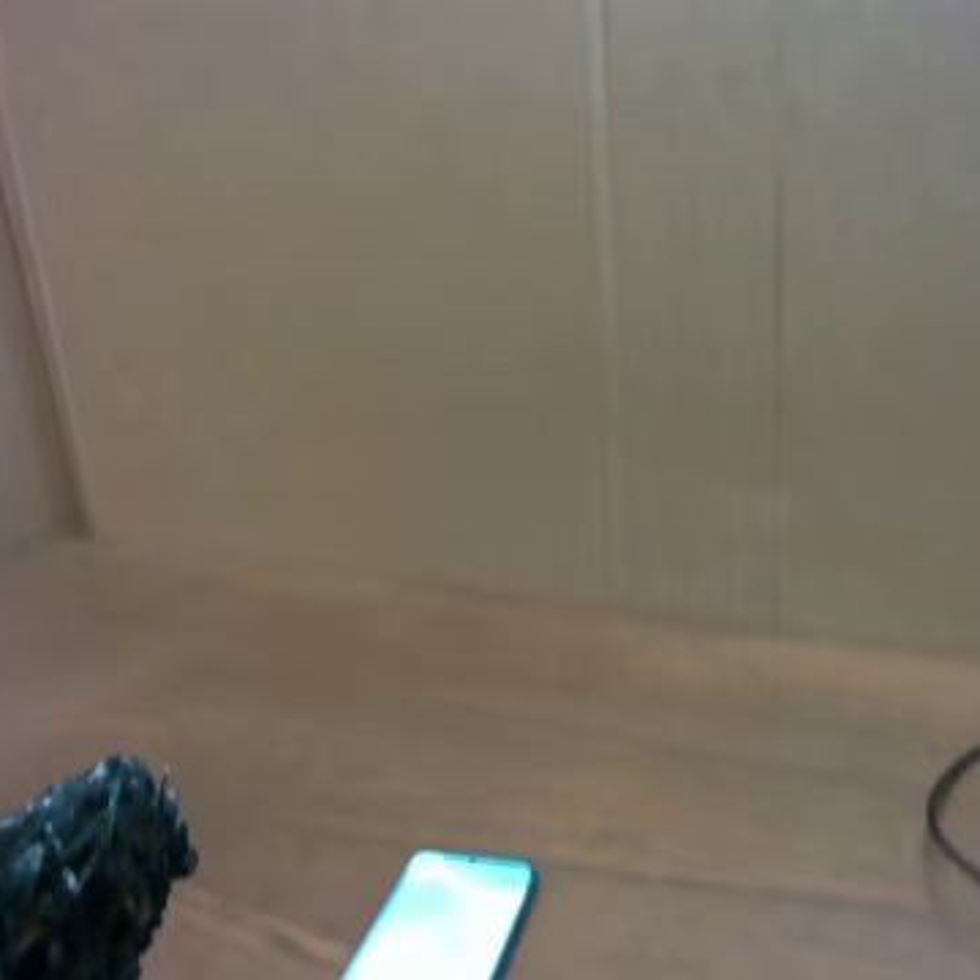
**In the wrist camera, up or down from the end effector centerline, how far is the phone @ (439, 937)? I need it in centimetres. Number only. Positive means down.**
32.3

